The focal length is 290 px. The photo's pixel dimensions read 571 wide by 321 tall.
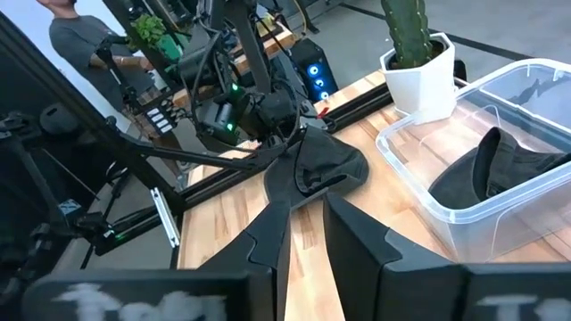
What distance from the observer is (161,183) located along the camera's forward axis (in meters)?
0.73

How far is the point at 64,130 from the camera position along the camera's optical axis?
2906 mm

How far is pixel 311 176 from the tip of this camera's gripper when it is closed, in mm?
527

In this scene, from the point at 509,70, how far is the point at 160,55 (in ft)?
5.84

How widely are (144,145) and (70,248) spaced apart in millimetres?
2896

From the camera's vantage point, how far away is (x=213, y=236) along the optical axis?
66.4 centimetres

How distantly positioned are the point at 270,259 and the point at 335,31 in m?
4.22

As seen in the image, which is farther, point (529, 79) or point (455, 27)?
point (455, 27)

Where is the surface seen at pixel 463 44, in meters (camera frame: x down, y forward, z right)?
(-0.920, 2.277, 1.428)

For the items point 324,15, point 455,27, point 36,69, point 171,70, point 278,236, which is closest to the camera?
point 278,236

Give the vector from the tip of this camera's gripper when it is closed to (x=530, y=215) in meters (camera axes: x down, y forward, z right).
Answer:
(0.045, 0.217, 0.271)

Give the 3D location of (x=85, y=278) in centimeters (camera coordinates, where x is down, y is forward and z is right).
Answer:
(1.4, 3.4, -2.3)

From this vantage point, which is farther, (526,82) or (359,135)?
(359,135)

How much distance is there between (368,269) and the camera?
0.221 ft

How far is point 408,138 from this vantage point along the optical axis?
61.1cm

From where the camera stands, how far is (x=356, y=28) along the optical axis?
3558 mm

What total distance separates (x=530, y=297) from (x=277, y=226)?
2.06 inches

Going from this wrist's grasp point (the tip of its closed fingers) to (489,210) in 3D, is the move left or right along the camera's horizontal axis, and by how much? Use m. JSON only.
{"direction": "right", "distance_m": 0.192}

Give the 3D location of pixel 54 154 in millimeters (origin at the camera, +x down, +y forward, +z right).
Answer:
(-54, 2961, -2363)

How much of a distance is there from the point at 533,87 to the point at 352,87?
18.77 inches

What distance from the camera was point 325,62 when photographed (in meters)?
2.33

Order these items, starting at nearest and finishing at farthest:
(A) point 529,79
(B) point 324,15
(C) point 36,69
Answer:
(A) point 529,79
(C) point 36,69
(B) point 324,15

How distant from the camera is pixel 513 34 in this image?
2060 millimetres

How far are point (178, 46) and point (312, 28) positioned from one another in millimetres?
3126

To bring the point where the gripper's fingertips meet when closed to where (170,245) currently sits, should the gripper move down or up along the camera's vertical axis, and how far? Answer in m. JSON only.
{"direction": "down", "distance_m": 0.192}

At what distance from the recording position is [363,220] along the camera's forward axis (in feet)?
0.27

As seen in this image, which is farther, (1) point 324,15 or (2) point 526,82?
(1) point 324,15
